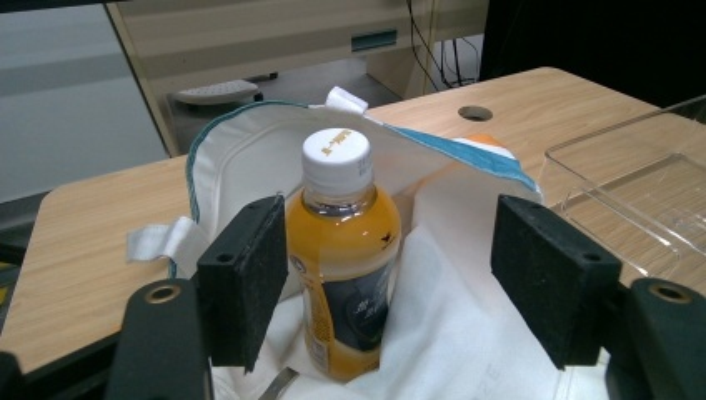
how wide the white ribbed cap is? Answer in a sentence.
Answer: The width across the white ribbed cap works out to 0.028 meters.
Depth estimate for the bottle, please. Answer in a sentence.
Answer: The depth of the bottle is 0.160 meters.
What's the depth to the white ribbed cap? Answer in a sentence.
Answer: The range from the camera to the white ribbed cap is 0.145 meters.
